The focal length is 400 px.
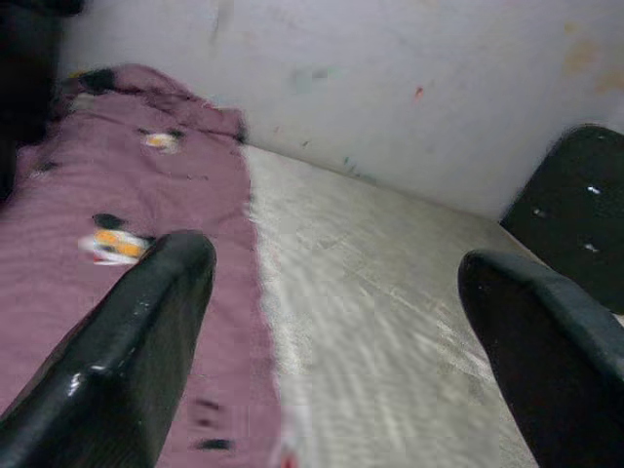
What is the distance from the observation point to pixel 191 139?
1.095m

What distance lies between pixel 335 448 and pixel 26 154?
102.5cm

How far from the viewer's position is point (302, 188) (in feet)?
4.100

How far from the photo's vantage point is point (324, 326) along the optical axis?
28.27 inches

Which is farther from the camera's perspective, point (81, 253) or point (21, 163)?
point (21, 163)

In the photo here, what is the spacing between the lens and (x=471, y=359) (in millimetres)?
817

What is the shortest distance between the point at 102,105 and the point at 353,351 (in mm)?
904

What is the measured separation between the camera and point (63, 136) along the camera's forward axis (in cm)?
92.7

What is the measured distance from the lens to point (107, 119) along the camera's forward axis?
993 mm

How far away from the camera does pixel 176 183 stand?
88.0cm

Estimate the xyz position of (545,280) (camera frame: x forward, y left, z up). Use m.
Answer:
(0.076, -0.044, -0.009)

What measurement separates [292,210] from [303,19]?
0.639m

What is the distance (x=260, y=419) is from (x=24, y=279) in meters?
0.366

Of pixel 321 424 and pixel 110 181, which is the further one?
pixel 110 181

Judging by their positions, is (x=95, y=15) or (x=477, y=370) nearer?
(x=477, y=370)

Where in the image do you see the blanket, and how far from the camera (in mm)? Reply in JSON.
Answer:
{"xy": [107, 223], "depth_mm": 694}

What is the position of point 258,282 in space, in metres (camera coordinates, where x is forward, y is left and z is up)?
(0.720, 0.102, -0.092)

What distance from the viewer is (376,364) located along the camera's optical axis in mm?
689
